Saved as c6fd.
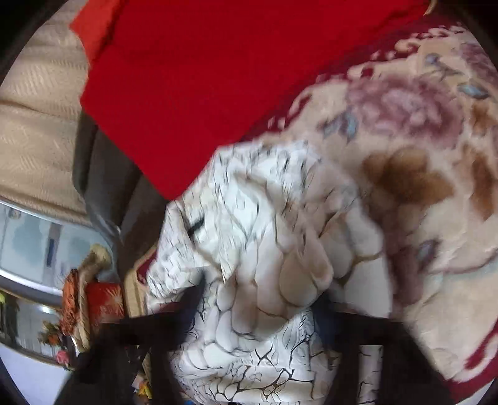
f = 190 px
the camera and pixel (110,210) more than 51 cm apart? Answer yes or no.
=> Yes.
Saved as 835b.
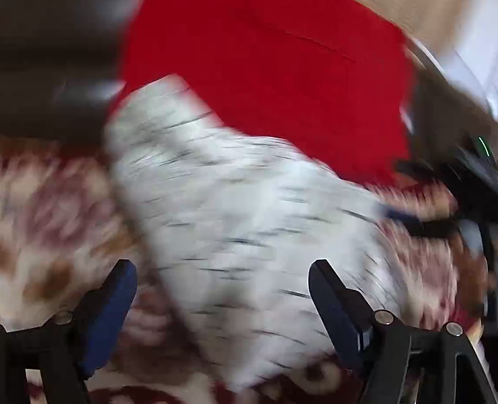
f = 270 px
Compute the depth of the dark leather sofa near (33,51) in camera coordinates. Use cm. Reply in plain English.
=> The camera is 35.6 cm from the dark leather sofa near (33,51).
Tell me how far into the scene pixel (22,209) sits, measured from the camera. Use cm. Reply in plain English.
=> 25.8 cm from the camera.
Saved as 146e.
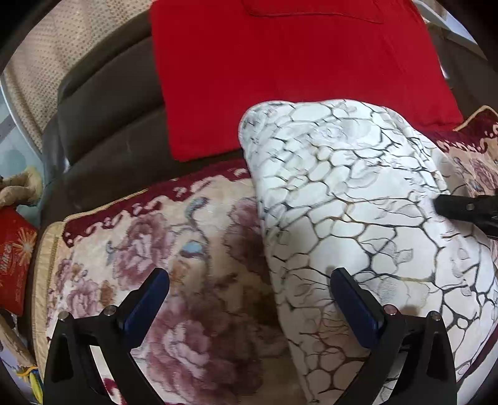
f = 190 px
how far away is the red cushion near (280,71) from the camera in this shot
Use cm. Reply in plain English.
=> The camera is 30.8 cm from the red cushion near (280,71).
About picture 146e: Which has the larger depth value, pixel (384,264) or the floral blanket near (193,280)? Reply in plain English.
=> It's the floral blanket near (193,280).
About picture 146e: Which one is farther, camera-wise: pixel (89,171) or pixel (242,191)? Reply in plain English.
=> Pixel (89,171) lies farther out.
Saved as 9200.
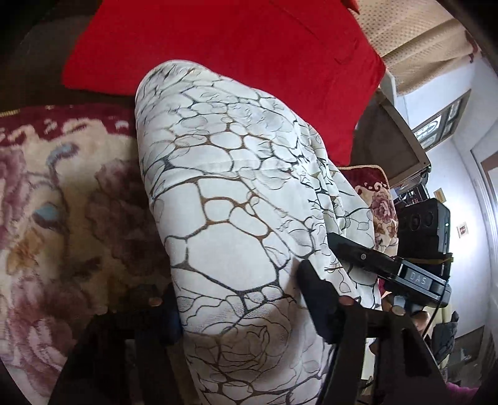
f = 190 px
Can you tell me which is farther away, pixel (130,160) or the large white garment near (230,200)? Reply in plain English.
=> I'd go with pixel (130,160).
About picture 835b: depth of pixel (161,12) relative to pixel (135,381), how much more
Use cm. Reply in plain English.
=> About 24.2 cm further away.
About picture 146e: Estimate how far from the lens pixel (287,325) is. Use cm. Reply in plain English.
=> Maybe 12.3 cm.
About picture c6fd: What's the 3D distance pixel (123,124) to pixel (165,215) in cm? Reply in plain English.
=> Somewhere around 28.9 cm.
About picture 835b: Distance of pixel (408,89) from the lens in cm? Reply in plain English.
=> It's 78.6 cm away.
